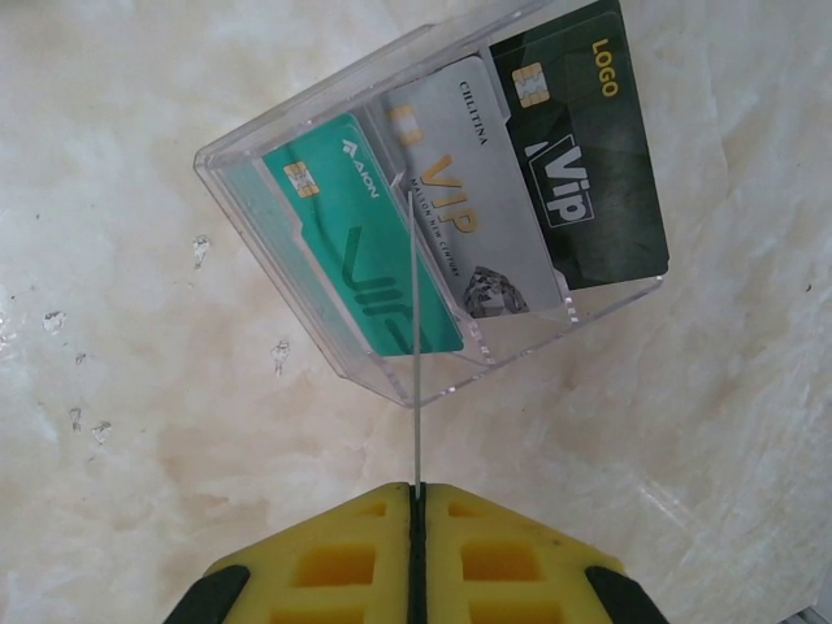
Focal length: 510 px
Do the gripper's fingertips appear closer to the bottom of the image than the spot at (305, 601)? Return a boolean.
false
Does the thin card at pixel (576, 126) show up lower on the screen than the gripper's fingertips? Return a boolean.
false
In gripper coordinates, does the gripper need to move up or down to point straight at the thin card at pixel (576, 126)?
up
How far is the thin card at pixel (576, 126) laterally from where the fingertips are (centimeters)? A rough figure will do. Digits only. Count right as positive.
+4
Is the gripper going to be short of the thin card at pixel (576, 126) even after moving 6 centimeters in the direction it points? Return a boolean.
true
